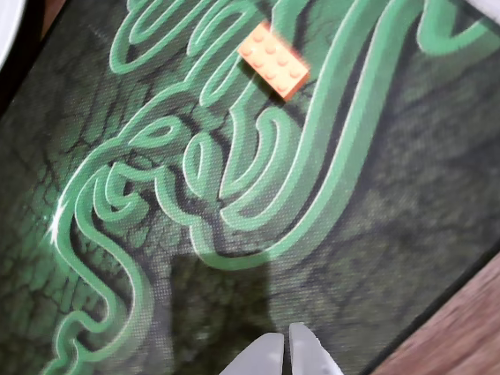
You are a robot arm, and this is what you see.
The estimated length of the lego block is 4 cm.
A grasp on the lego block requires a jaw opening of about 2 cm.
